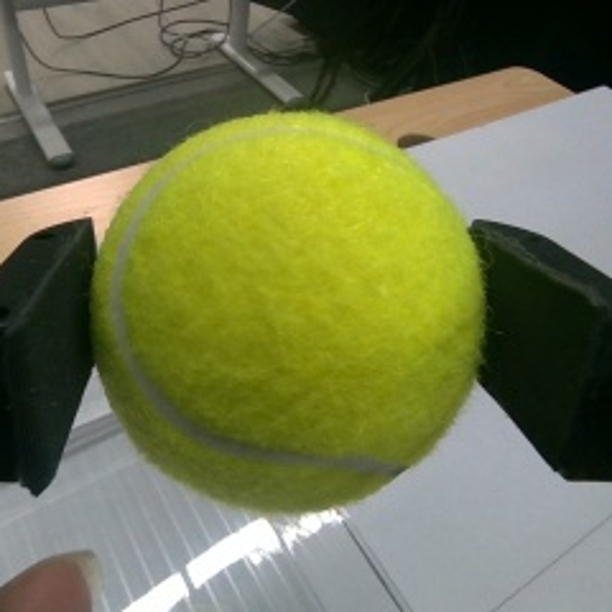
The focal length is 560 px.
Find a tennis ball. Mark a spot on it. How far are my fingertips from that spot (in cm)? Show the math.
Where the fingertips would meet: at (269, 282), depth ≈ 10.8 cm
Tennis ball: at (286, 297), depth ≈ 8.1 cm
Forward = object depth − fingertip depth = 8.1 − 10.8 = -2.7 cm
Right of the fingertips ≈ 0.1 cm
Down from the fingertips ≈ 0.3 cm
Total distance = √(forward² + right² + down²) = √((-2.7)² + 0.1² + 0.3²) = 2.7 cm
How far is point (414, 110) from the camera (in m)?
0.581
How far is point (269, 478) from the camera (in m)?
0.088
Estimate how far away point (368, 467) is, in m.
0.088
